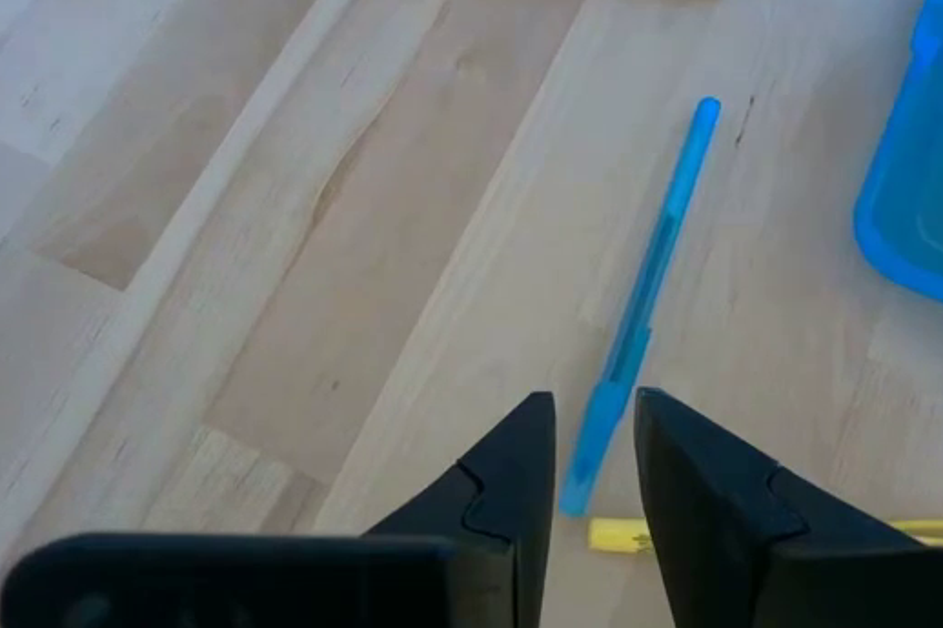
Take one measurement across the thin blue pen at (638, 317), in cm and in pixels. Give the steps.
Actual size ≈ 15.4 cm
Endpoints: (566, 514), (718, 102)
Size in the image = √((718 − 566)² + (514 − 102)²) = 439 px
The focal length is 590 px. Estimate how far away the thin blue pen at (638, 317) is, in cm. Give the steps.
Distance from the camera = focal length × actual size ÷ size in the image = 590 × 15.4 ÷ 439 = 20.7 cm
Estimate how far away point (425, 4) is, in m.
0.226
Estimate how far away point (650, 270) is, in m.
0.200
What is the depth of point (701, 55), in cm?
22.3
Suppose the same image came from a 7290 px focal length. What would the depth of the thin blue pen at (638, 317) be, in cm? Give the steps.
Distance from the camera = focal length × actual size ÷ size in the image = 7290 × 15.4 ÷ 439 = 255.7 cm
